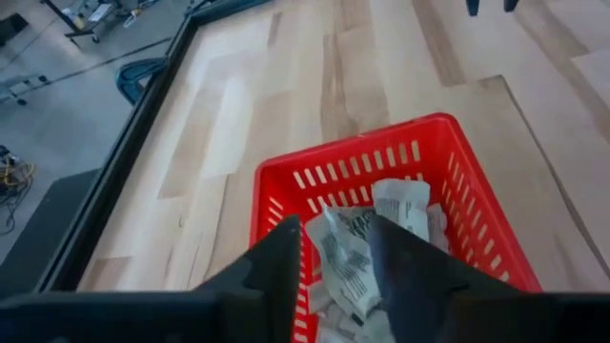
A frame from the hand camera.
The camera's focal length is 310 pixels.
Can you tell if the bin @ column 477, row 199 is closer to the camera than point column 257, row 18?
Yes.

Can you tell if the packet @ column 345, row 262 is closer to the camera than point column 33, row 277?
Yes.

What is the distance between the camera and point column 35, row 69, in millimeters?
It's about 3377 millimeters away.

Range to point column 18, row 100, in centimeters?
It's about 316.1 centimeters away.

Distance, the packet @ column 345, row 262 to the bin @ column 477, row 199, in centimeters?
My estimate is 6.9 centimeters.

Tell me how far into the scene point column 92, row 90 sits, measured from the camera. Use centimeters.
Around 272.4 centimeters.

